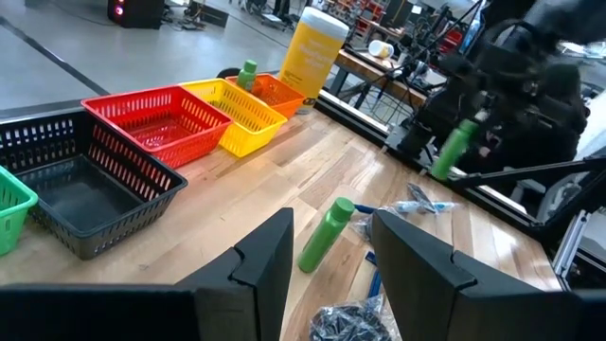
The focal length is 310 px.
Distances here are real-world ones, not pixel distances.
Based on this photo, what's the distance between pixel (x=124, y=43) and pixel (x=302, y=159)? Answer in a sentence.
My estimate is 287.4 cm.

Tell me which of pixel (x=302, y=159) and pixel (x=168, y=276) is more distant from the lens. Answer in a sentence.
That would be pixel (x=302, y=159).

I'm trying to tell which is farther from the camera, pixel (x=311, y=232) or pixel (x=124, y=43). Answer in a sentence.
Pixel (x=124, y=43) sits farther back.

Pixel (x=260, y=200) vs pixel (x=178, y=271): is the first one farther from the camera? Yes or no?
yes

What distance separates pixel (x=153, y=179) from the camera? Answer in a sentence.
It's 32.9 cm away.

I want to know how far pixel (x=260, y=200) is from pixel (x=168, y=276). Tell me briefly.
Straight line: 16.4 cm.

distance from pixel (x=178, y=271) to pixel (x=153, y=179)? Tell me briefly.
approx 10.2 cm

